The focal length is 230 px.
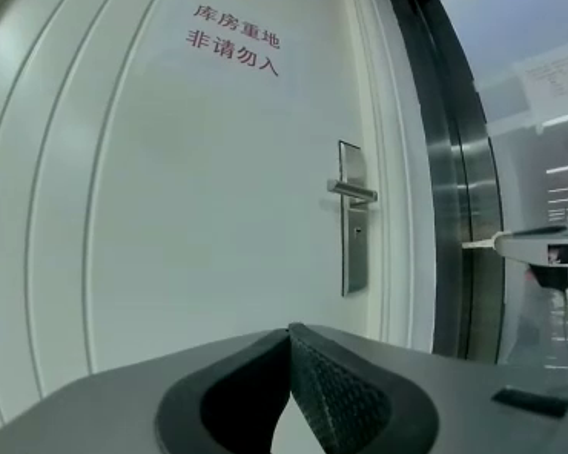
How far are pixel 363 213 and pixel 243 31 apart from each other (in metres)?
0.468

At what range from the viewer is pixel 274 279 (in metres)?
0.378

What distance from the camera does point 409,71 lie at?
0.705 meters

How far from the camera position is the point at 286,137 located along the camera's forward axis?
1.364ft

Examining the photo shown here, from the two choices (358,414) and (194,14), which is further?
(194,14)

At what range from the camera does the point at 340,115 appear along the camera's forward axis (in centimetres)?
50.3

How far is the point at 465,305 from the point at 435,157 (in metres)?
0.495

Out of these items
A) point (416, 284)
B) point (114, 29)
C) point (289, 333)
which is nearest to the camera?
point (289, 333)

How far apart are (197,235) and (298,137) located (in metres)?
0.267

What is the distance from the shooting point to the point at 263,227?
0.376 metres

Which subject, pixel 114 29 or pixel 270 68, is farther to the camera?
pixel 270 68

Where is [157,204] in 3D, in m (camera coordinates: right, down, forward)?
(-0.173, -0.029, 0.292)

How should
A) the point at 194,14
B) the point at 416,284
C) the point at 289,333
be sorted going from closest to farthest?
the point at 289,333 < the point at 194,14 < the point at 416,284

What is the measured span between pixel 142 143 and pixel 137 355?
28.9cm

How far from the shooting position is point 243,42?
37.9 cm

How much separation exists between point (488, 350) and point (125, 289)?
0.964 meters

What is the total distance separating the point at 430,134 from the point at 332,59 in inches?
17.02

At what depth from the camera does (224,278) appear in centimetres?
33.5

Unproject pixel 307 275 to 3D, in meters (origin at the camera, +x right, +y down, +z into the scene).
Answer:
(0.043, 0.088, 0.415)

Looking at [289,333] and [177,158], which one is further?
[177,158]

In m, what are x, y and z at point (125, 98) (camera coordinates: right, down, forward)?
(-0.231, -0.183, 0.270)

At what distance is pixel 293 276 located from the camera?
399mm

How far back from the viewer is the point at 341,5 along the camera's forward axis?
58.2 cm
